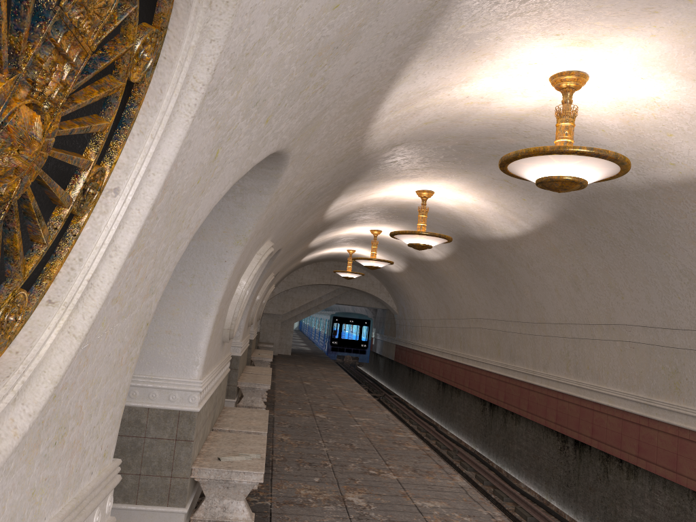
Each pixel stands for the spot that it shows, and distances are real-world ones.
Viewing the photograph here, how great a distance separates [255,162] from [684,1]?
284 cm

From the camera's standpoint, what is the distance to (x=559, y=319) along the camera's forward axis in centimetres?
1036

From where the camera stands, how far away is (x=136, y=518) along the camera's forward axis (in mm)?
4894

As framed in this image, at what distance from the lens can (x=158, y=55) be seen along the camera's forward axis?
1.19m

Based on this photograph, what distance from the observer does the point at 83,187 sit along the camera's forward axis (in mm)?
1153

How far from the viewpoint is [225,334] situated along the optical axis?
6.40 metres

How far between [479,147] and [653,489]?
502 centimetres

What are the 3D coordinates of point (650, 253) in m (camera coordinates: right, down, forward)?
(3.64, -0.09, 7.24)

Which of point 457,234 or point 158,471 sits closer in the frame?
point 158,471

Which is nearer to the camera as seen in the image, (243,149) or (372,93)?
(243,149)

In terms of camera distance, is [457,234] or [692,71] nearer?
[692,71]

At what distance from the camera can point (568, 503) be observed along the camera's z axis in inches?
392

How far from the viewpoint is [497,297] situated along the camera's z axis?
12.9 metres

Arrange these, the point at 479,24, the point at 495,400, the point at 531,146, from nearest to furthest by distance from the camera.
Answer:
the point at 479,24 → the point at 531,146 → the point at 495,400

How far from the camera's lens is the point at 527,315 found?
11642 mm

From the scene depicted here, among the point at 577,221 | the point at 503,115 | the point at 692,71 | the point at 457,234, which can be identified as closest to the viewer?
the point at 692,71

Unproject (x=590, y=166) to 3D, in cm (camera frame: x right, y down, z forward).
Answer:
(184, -72, 455)

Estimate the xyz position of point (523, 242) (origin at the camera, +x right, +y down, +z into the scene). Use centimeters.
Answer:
(293, -31, 1006)

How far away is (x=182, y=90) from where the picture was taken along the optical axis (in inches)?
49.9

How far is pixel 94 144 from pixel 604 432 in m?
9.35

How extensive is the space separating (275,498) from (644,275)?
5.21 m

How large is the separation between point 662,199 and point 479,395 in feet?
29.3

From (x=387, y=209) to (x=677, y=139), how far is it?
651cm
